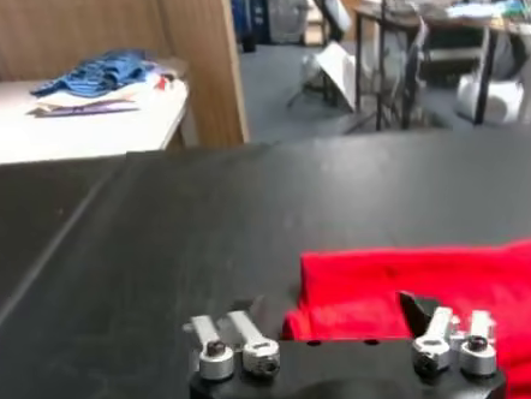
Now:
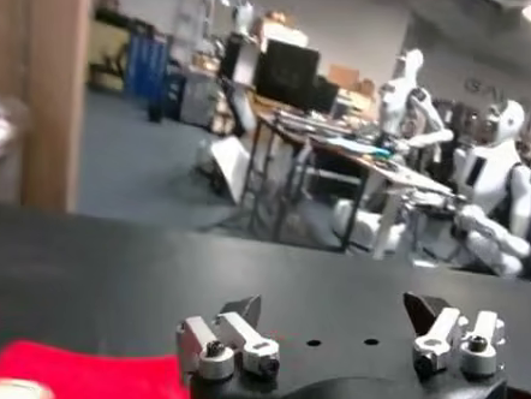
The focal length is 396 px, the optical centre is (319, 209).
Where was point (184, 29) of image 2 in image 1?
out of view
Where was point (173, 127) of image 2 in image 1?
[268, 52]
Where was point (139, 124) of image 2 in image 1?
[239, 58]
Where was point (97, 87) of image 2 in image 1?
hidden
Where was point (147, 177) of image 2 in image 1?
[265, 106]
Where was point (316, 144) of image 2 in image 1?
[433, 23]
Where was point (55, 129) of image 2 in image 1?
[216, 75]
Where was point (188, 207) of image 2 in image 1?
[311, 125]
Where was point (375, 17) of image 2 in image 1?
out of view
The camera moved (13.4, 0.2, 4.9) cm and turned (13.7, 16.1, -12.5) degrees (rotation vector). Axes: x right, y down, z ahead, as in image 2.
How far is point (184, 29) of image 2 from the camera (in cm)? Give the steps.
Match in image 1: out of view, so can't triangulate
Depth by eye ≈ 642.7 cm
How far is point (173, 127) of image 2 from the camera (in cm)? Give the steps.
Match in image 1: (268, 52)
Lens distortion: small
Corrected for the turn = (268, 52) rotated by (-13.7, -16.1, 12.5) degrees = (182, 128)
Parallax in x = 182 − 173 = 9 px, too small to triangulate
Depth by eye ≈ 531.2 cm
